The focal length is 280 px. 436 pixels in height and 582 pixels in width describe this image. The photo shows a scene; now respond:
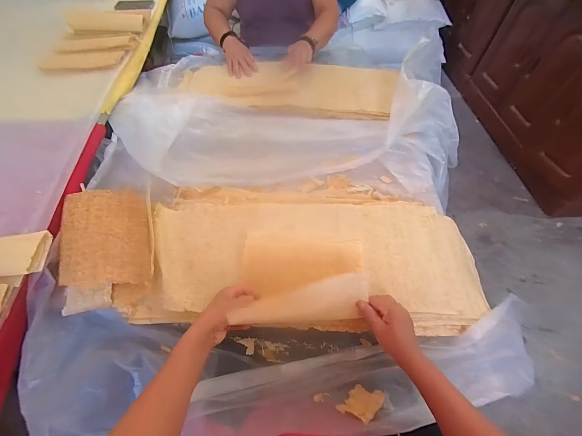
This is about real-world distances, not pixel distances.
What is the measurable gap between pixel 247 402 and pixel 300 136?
0.702 m

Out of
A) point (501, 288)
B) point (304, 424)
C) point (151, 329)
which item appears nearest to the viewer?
point (304, 424)

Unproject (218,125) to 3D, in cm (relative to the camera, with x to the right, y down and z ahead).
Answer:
(-22.9, -29.2, 87.1)

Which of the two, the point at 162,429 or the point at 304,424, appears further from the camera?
the point at 304,424

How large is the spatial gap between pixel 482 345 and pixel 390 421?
244 millimetres

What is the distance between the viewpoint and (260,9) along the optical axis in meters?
1.124

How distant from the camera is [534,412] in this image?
940 millimetres

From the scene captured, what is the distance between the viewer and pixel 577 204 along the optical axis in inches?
49.06

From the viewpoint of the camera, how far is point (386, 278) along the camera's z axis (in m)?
0.603

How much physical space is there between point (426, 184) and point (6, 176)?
3.516 ft

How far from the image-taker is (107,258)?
0.595m

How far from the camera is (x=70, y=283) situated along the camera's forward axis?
0.577 metres

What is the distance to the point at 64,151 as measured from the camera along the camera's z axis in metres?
0.702

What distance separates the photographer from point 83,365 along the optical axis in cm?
54.0

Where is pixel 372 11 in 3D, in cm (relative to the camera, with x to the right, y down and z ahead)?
(49.3, -125.1, 168.9)

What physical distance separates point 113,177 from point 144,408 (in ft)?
2.201

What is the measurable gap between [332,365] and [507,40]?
1.853 m

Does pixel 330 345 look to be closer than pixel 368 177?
Yes

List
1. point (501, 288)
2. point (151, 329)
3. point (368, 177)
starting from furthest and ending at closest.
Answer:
point (501, 288), point (368, 177), point (151, 329)

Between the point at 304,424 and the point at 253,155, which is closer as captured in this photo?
the point at 304,424

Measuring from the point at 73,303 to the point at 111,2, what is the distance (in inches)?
53.52

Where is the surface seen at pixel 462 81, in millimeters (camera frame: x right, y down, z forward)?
(1088, -869, 1796)

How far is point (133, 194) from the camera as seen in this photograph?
70.9cm
